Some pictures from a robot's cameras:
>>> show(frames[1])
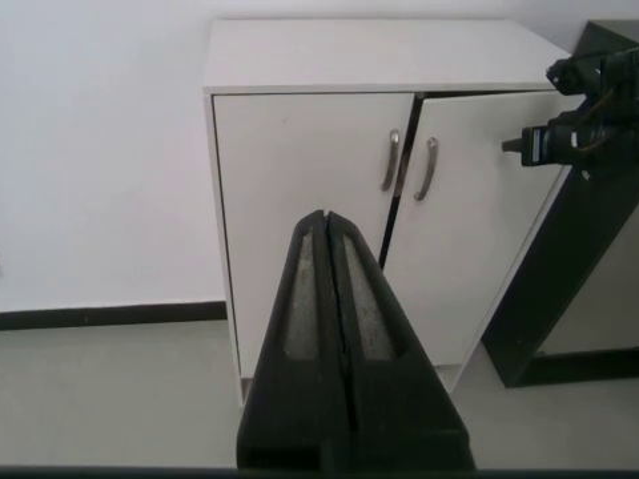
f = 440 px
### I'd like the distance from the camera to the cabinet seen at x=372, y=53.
56.5 cm

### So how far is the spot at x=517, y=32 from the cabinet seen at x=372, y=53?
27.5 cm

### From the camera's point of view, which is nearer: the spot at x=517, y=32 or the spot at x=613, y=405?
the spot at x=517, y=32

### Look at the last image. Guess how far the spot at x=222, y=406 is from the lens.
97.7 cm

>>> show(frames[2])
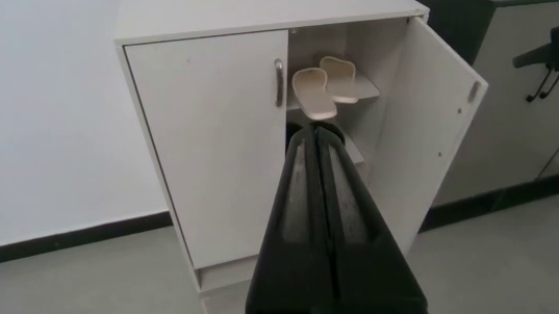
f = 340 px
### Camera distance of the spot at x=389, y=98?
69.2 cm

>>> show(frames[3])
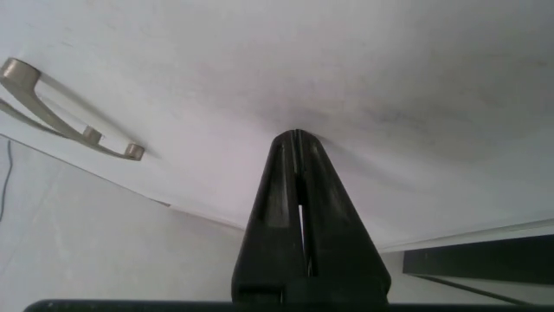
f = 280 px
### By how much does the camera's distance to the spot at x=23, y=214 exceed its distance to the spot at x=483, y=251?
47.9 cm

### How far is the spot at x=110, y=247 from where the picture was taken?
90.3 cm

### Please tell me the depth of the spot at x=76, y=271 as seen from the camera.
88.8 cm

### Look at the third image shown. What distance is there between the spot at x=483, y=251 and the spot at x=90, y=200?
106.2 cm

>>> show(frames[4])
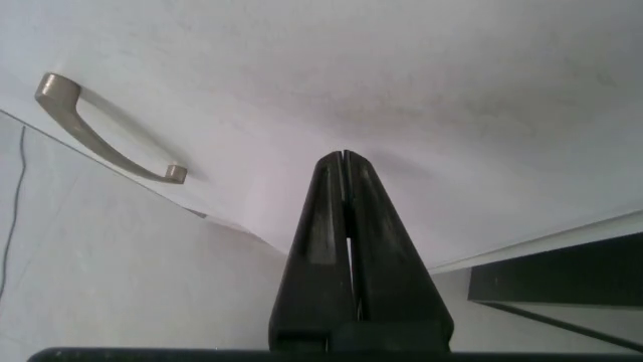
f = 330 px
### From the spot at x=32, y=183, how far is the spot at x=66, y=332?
45.0 cm

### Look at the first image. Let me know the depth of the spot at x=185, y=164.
82.7 cm

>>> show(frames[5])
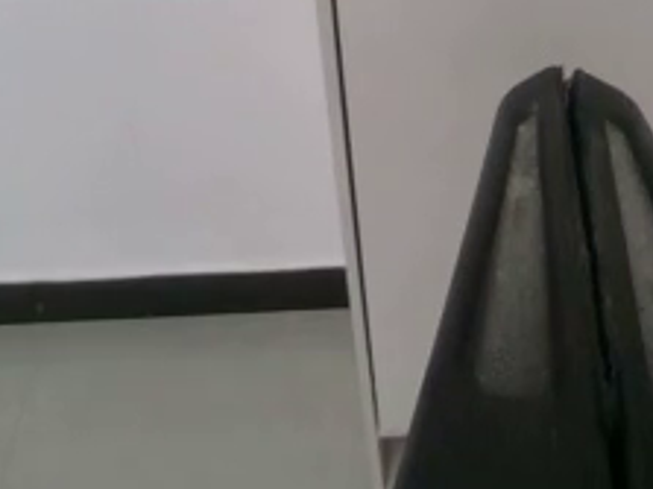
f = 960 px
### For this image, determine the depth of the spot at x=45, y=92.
95.7 cm

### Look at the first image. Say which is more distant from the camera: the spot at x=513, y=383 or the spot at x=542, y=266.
the spot at x=513, y=383

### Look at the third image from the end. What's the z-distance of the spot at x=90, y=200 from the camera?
93.4 cm

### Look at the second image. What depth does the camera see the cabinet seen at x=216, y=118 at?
56.7 cm

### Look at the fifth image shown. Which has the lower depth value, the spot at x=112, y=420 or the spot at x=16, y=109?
the spot at x=16, y=109

